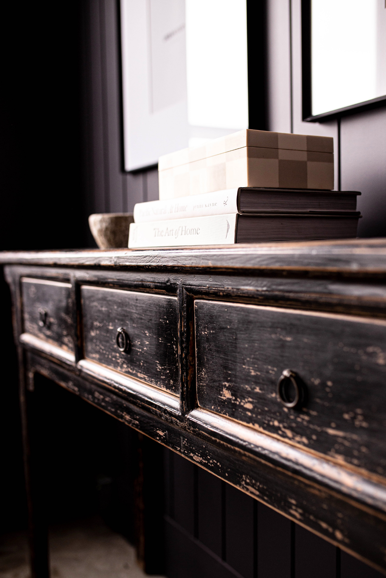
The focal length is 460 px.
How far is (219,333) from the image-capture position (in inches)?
21.6

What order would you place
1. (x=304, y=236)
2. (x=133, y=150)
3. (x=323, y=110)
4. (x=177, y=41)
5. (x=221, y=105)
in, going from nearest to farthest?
(x=304, y=236), (x=323, y=110), (x=221, y=105), (x=177, y=41), (x=133, y=150)

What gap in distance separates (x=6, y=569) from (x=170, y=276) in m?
1.49

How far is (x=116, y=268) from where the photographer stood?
29.6 inches

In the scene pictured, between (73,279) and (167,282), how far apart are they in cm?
37

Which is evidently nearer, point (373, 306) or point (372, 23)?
point (373, 306)

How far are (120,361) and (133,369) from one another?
5 cm

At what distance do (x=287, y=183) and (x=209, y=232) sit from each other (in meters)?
0.14

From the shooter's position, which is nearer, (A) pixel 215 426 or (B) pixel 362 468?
(B) pixel 362 468

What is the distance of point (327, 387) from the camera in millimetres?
416

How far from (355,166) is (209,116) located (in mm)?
485

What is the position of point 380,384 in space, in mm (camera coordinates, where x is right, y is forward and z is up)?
(150, 368, -77)

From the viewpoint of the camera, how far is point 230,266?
19.3 inches

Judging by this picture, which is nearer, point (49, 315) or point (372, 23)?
point (372, 23)

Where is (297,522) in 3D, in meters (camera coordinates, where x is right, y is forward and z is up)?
(0.10, 0.44, -0.23)

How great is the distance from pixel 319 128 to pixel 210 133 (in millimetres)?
376

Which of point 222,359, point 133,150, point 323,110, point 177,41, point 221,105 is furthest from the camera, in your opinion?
point 133,150

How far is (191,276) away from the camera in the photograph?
58cm

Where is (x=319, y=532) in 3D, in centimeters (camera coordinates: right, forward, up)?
(12, 44, -23)

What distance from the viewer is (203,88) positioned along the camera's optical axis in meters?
1.17

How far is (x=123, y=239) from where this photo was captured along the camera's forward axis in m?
1.05

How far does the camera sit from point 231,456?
0.55 meters

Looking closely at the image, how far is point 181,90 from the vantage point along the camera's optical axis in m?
1.29
